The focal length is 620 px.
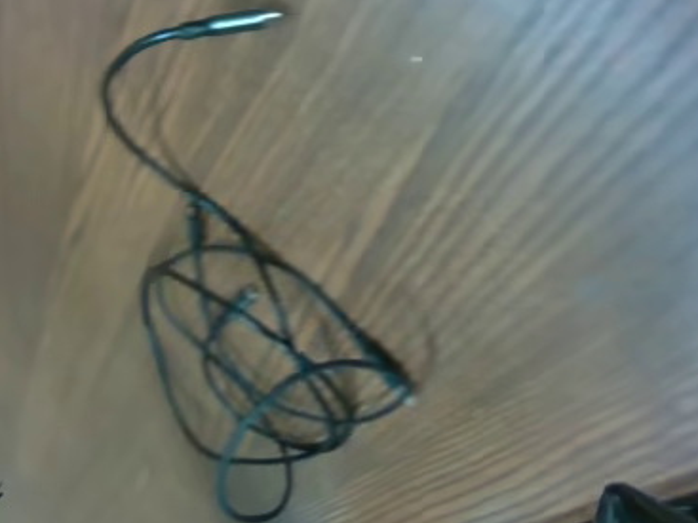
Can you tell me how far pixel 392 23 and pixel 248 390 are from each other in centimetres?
28.5

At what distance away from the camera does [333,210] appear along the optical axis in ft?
1.037

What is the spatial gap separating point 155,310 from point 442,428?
0.745 ft

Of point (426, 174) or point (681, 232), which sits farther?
point (426, 174)

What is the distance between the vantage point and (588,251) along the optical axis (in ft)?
0.858

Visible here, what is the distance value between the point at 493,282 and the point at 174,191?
197 millimetres

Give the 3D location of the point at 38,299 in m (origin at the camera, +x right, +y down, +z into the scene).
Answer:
(-0.286, 0.035, 0.544)

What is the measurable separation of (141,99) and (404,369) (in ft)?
0.698

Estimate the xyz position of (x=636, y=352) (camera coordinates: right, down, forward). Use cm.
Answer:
(12.3, 4.0, 27.5)

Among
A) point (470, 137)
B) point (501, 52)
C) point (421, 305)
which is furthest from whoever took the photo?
point (421, 305)

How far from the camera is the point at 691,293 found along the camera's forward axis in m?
0.250

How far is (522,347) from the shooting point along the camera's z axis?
0.995 feet

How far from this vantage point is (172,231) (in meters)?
0.391

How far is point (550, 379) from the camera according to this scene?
1.001 ft

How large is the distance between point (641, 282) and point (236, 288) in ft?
0.754

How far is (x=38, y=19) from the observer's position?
35.0 cm

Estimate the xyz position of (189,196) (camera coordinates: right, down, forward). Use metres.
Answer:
(-0.096, -0.038, 0.362)

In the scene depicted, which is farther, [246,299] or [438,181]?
[246,299]

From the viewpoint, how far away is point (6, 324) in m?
0.615

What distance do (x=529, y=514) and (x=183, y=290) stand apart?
0.260m

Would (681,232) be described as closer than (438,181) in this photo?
Yes

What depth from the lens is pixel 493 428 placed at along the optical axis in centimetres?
34.1

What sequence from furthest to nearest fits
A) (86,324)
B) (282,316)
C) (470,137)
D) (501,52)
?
(86,324)
(282,316)
(470,137)
(501,52)
